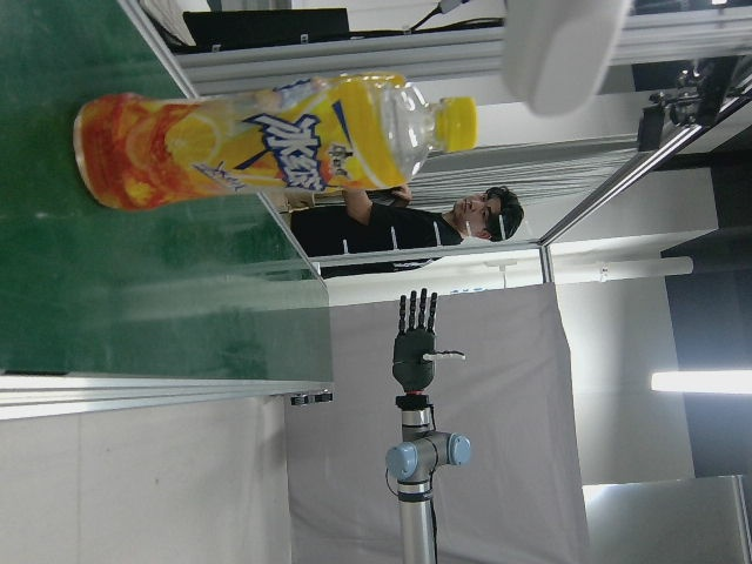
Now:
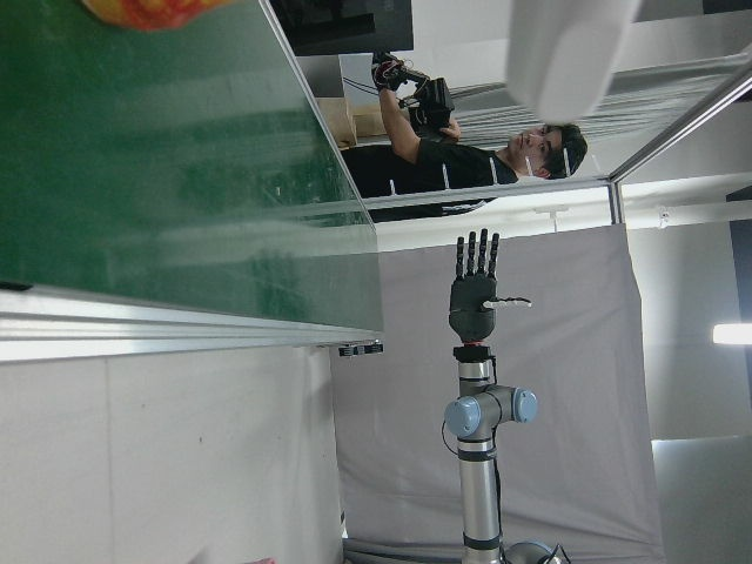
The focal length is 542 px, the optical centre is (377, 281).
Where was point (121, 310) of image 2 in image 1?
[115, 383]
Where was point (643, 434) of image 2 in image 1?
[574, 478]
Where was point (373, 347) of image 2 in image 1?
[322, 396]
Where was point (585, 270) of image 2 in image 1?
[520, 325]
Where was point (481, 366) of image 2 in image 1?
[421, 413]
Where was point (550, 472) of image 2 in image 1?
[490, 515]
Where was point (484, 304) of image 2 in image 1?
[424, 357]
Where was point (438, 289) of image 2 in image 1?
[387, 341]
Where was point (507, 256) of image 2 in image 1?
[449, 311]
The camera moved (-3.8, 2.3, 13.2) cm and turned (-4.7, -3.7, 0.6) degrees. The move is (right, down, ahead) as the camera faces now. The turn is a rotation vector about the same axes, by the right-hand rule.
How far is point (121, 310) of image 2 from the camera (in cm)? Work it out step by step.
Match in image 1: (115, 383)
Lens distortion: small
With the camera's turn undone = (115, 383) rotated by (4.7, 3.7, -0.6) degrees = (161, 338)
Shift in x = 161 - 121 = 40 px
Pixels from centre = 161 - 377 = -216 px
Depth = (focal length * move right - pixels from centre * move ahead) / shift = (542 * (-3.8) - (-216) * 13.2) / 40 = (-2059.6 - (-2851.2)) / 40 = 791.6 / 40 = 19.8 cm
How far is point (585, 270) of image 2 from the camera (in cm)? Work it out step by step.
Match in image 1: (520, 325)
Lens distortion: small
With the camera's turn undone = (520, 325) rotated by (4.7, 3.7, -0.6) degrees = (558, 279)
Shift in x = 558 - 585 = -27 px
Pixels from centre = 558 - 377 = 181 px
Depth = (focal length * move right - pixels from centre * move ahead) / shift = (542 * (-3.8) - 181 * 13.2) / (-27) = (-2059.6 - 2389.2) / (-27) = -4448.8 / (-27) = 164.8 cm
